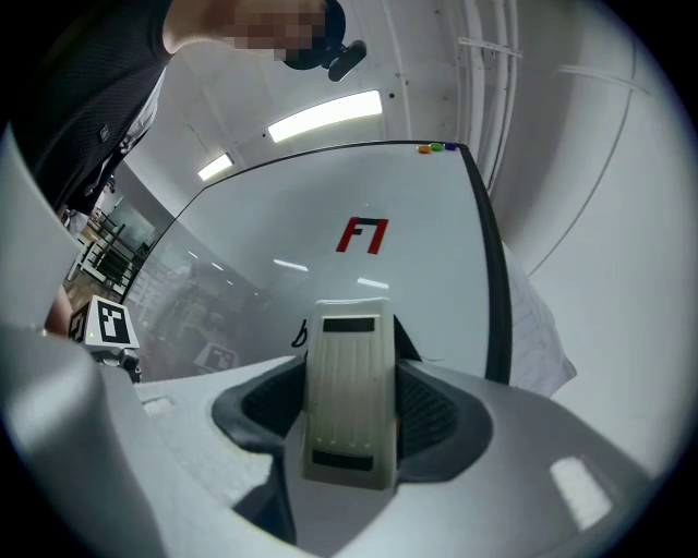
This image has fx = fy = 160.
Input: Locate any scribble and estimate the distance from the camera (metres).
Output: [301, 335], 0.134 m
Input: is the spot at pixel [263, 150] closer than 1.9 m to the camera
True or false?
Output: true
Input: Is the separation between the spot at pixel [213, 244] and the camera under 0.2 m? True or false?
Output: false
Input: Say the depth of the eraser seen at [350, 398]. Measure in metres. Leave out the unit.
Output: 0.075
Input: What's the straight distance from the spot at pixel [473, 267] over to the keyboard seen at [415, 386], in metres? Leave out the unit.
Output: not in this picture
